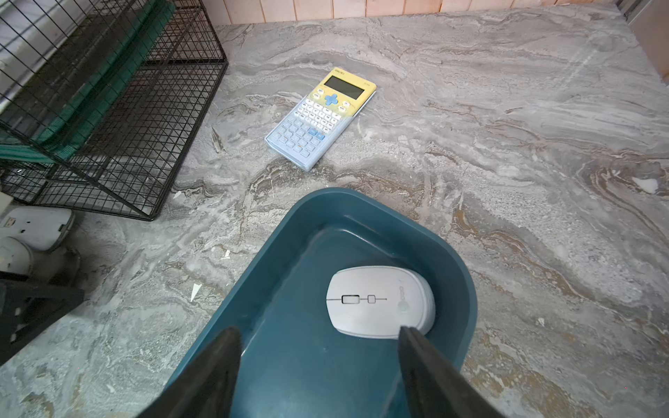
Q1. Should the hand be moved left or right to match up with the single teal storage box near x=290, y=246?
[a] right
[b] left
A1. b

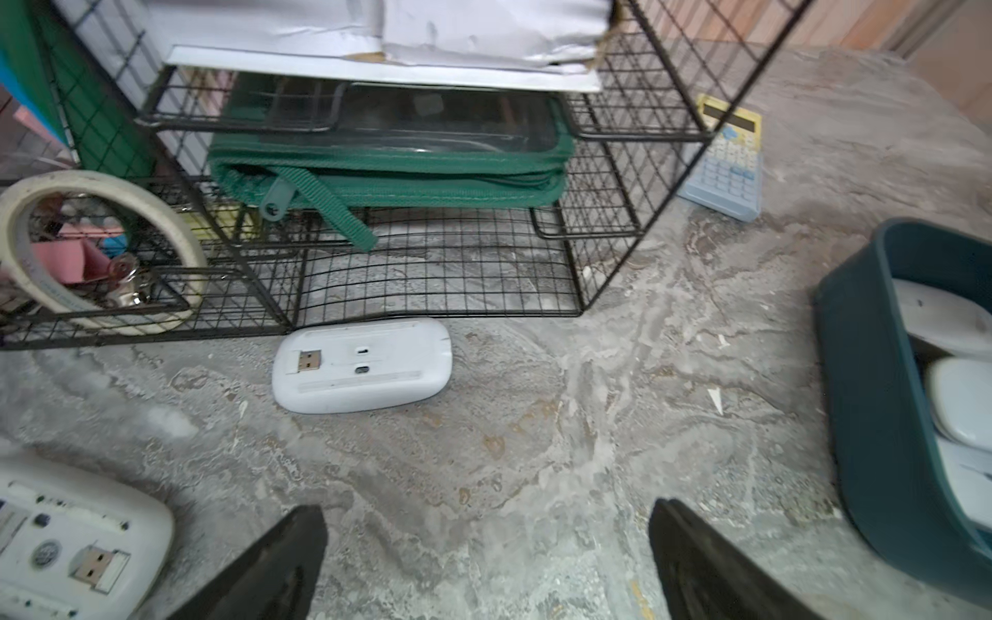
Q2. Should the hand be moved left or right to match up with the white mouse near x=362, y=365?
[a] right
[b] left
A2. b

